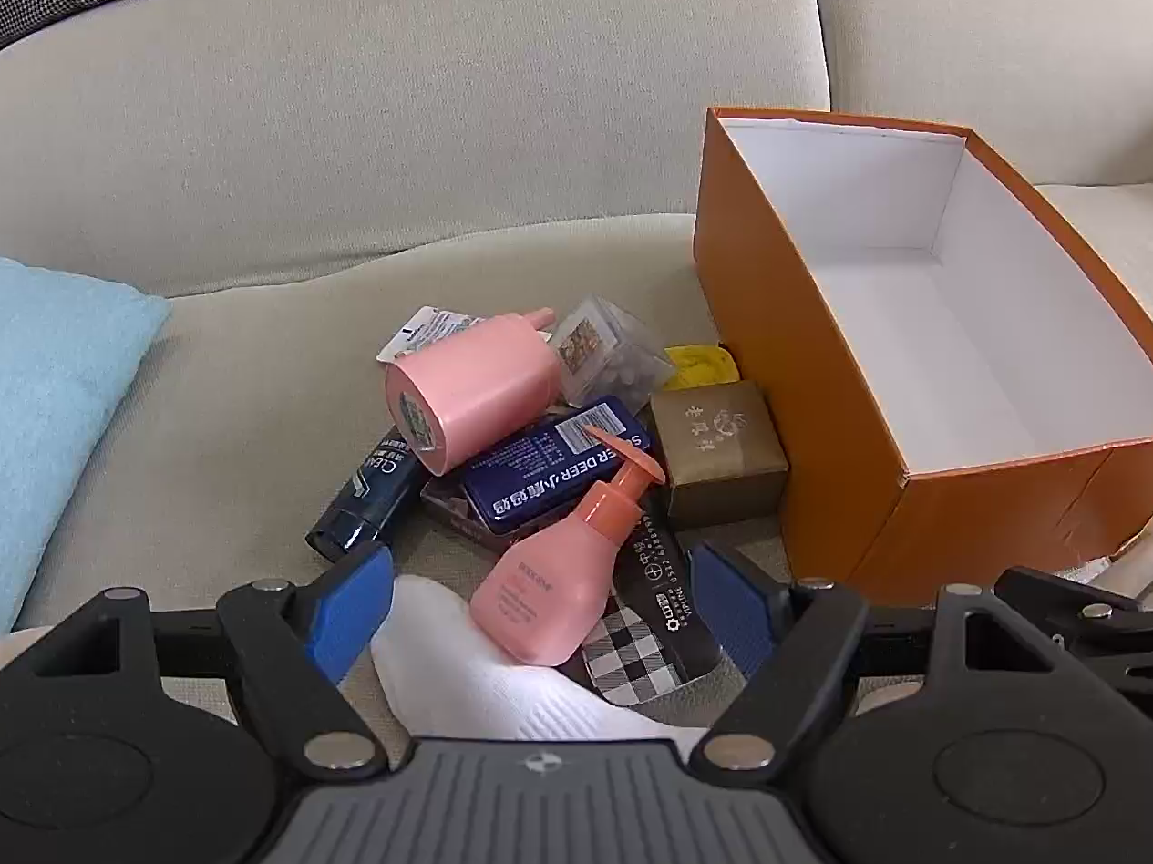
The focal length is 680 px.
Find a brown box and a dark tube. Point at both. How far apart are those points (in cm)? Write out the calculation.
Brown box: pixel (721, 452), depth ≈ 31.8 cm
Dark tube: pixel (363, 498), depth ≈ 31.2 cm
Difference across the image ≈ 17.3 cm
Depth difference = 31.8 − 31.2 = 0.6 cm
Total distance = √(difference across the image² + depth difference²) = √(17.3² + 0.6²) = 17.3 cm
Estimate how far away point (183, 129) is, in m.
0.491
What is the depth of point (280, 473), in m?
0.370
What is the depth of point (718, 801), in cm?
5.2
